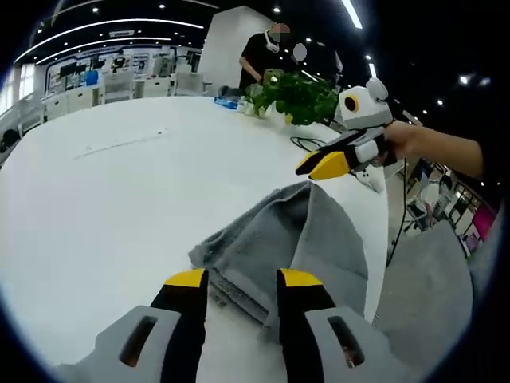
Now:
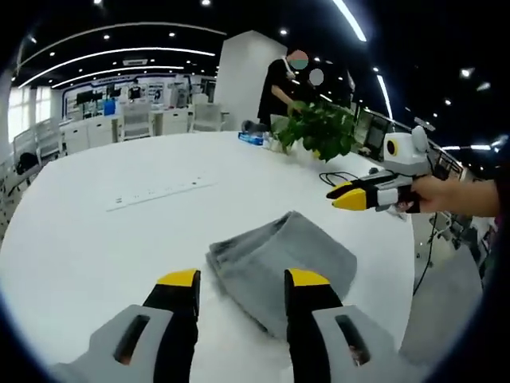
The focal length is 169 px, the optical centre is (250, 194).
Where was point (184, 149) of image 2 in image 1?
[158, 109]
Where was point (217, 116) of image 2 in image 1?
[199, 85]
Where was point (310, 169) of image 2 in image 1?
[283, 133]
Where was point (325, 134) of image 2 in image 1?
[300, 99]
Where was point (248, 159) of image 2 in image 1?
[219, 118]
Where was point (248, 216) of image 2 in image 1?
[206, 161]
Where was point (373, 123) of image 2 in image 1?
hidden
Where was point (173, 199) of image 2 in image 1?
[138, 147]
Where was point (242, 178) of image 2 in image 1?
[209, 132]
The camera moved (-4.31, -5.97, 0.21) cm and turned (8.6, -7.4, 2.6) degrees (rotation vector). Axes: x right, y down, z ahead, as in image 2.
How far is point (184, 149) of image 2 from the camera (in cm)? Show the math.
Match in image 1: (158, 109)
Lens distortion: too large to triangulate
Estimated depth ≈ 65.6 cm
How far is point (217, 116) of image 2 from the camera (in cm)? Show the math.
Match in image 1: (199, 85)
Lens distortion: too large to triangulate
Estimated depth ≈ 266.2 cm
